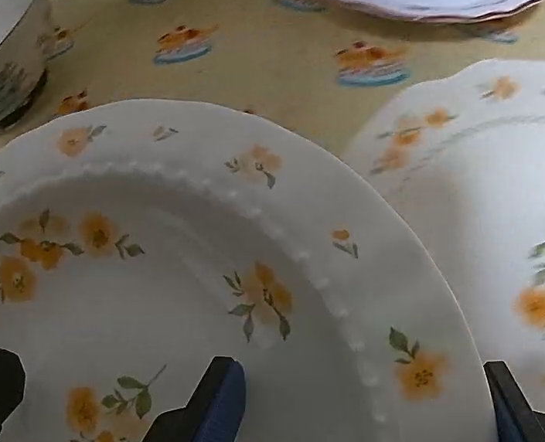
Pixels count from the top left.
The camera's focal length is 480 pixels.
Estimate the camera's range to the spot at pixel (379, 222).
a) 3.0 in
b) 6.2 in
c) 4.3 in
c)
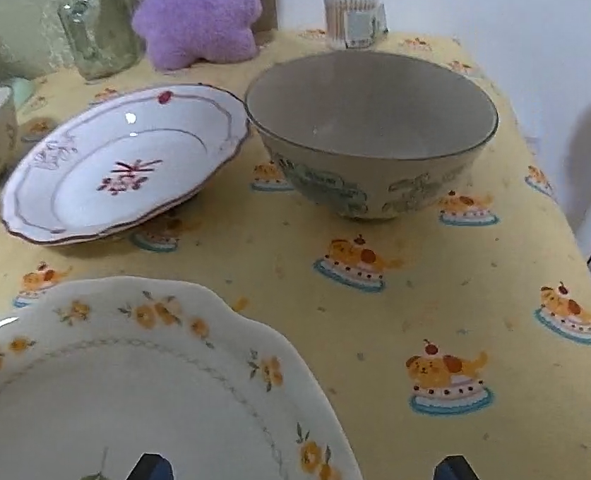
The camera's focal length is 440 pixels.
Estimate the camera's range to the spot at pixel (396, 167).
a) 6.7 in
b) 3.9 in
c) 11.5 in
d) 2.3 in
a)
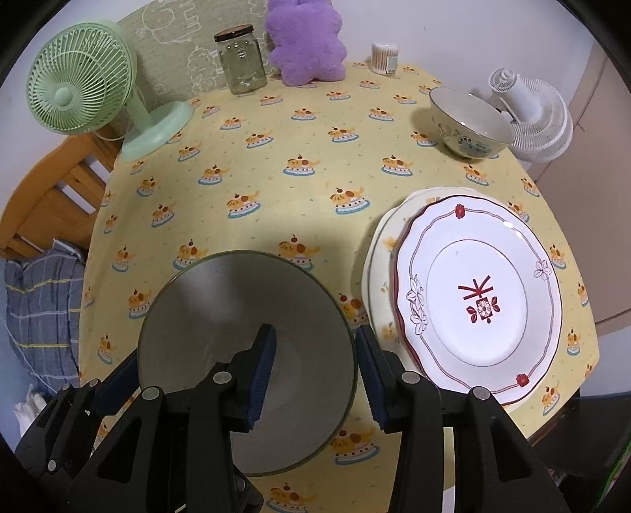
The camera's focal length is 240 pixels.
Estimate the camera's range to the spot at pixel (301, 114).
a) 6.9 in
b) 12.3 in
b)
